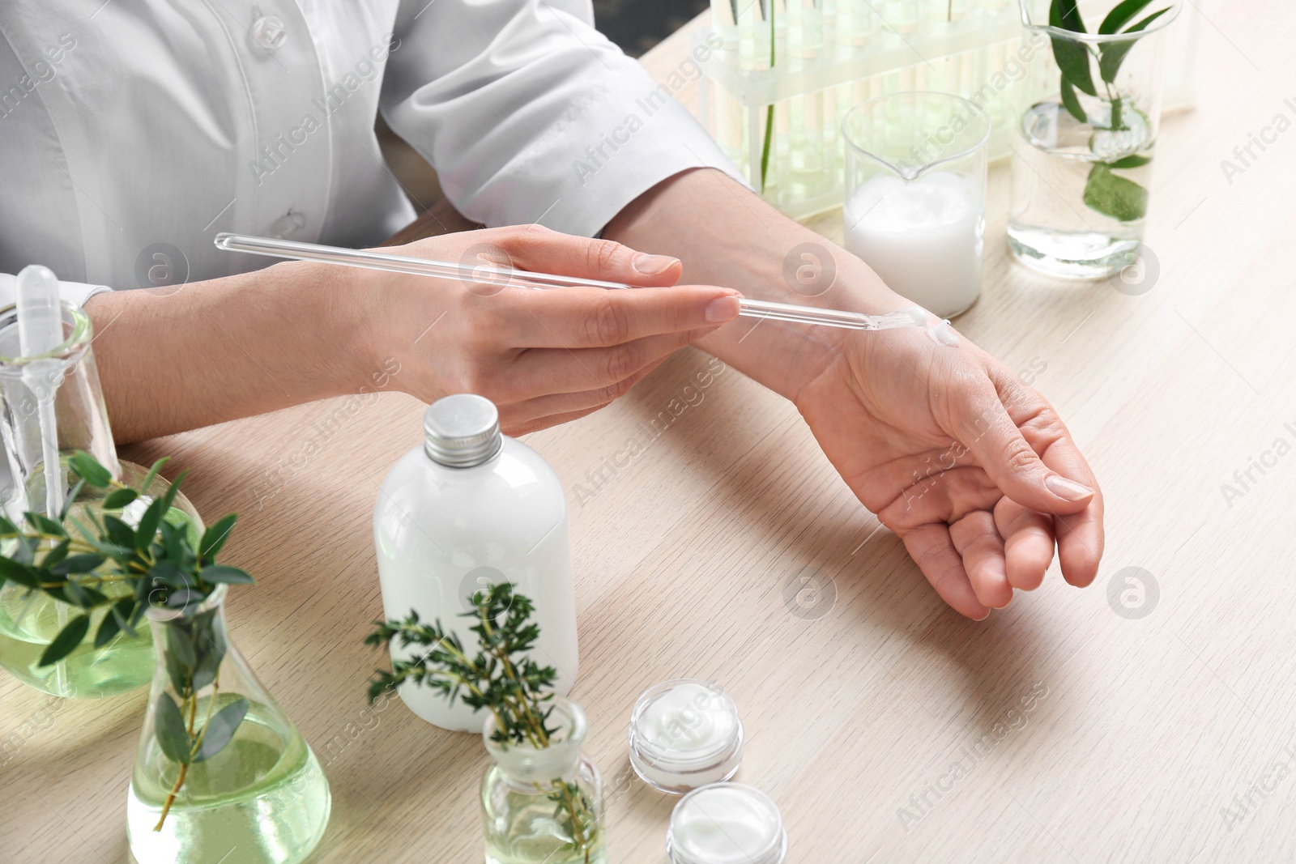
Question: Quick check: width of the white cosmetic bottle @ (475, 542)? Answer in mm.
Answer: 61 mm.

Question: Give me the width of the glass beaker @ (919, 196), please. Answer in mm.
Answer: 63 mm.

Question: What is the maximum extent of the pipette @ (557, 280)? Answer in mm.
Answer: 275 mm.

